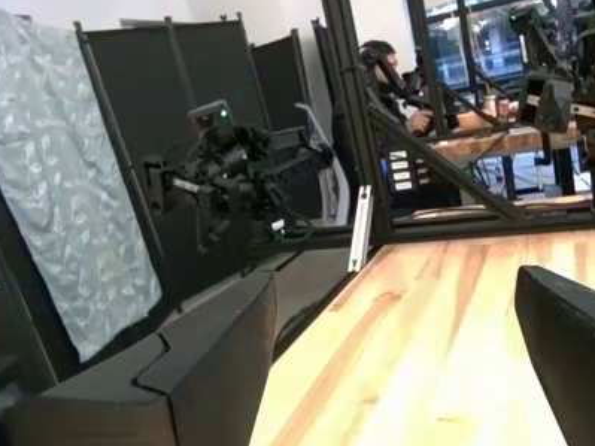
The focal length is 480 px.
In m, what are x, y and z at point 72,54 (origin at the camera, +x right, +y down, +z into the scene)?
(-1.092, -0.829, 2.510)

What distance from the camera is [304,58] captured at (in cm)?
348.1

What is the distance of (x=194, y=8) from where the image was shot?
379.7 centimetres

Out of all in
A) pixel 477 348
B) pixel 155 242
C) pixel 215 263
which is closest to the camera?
pixel 477 348

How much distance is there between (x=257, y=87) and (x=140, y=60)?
93.5 cm

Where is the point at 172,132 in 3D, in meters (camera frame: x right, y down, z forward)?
(-0.739, -0.549, 3.022)

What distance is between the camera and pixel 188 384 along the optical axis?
0.069 m

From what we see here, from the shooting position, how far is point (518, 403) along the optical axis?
362 mm

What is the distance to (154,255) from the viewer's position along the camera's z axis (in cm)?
303.4

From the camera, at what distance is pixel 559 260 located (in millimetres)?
583

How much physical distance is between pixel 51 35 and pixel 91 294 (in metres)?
1.238

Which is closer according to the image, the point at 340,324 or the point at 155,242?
the point at 340,324

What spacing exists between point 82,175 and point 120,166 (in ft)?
0.855

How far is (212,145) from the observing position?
0.856 metres

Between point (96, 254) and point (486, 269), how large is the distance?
2.295 meters

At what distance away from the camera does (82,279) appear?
8.010 ft

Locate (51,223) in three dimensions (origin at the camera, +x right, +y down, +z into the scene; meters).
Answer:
(-1.099, -0.002, 2.342)

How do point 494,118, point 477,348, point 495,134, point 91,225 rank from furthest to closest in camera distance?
point 91,225 > point 494,118 > point 495,134 > point 477,348

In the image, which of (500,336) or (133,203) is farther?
(133,203)

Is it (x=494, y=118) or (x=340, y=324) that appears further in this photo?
(x=494, y=118)

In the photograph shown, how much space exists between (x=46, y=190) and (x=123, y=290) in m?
0.637

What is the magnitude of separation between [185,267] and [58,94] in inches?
49.75

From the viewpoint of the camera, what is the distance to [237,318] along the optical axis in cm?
8.5
